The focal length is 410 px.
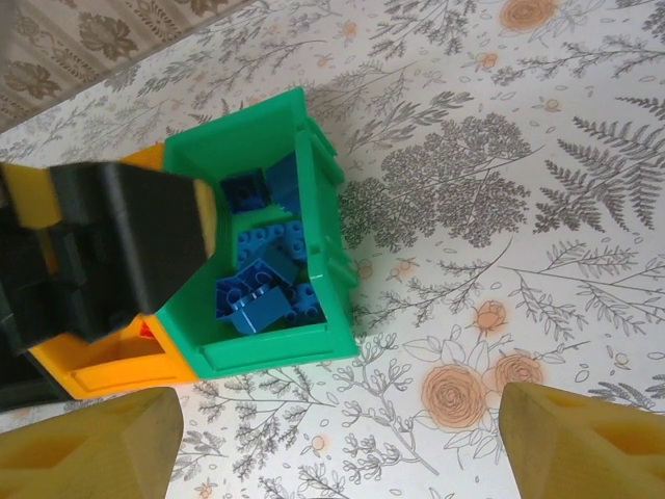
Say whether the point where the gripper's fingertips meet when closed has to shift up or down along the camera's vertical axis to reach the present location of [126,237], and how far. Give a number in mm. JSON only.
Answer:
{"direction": "up", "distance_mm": 40}

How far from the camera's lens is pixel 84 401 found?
0.359 m

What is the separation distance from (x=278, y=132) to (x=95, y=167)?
0.182 m

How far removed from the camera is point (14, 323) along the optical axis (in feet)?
0.447

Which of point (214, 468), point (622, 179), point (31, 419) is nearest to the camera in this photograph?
point (622, 179)

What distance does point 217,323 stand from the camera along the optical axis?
306mm

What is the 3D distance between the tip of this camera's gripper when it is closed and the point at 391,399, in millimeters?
189

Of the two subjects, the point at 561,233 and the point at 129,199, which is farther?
the point at 561,233

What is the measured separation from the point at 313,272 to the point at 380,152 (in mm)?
147

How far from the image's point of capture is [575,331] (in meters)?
0.242

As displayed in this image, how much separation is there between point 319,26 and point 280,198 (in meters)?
0.210

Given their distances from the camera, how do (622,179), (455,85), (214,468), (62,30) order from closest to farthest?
(622,179) → (214,468) → (455,85) → (62,30)

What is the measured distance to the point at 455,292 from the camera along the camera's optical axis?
27.5 cm

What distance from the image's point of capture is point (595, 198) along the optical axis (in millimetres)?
261

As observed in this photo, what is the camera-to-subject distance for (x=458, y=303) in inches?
10.71

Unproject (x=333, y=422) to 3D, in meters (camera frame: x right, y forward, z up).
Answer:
(-0.002, 0.277, -0.119)

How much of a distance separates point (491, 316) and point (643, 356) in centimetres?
8.2

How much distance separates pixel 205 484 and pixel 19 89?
1.964 ft

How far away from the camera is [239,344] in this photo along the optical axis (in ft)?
0.883

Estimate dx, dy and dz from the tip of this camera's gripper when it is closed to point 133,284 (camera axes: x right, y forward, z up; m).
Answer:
(-0.078, 0.059, 0.022)

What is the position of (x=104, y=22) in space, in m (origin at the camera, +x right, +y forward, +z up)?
(-0.287, 0.497, 0.281)

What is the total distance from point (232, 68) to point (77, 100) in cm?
25.0

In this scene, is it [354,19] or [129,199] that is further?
[354,19]

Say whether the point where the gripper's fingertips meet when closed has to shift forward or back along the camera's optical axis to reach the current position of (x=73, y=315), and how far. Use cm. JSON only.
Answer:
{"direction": "forward", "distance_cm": 5.3}

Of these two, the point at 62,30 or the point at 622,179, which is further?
the point at 62,30

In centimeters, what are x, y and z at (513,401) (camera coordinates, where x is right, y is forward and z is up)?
(3.9, 8.7, -3.3)

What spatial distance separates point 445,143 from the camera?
31.4 cm
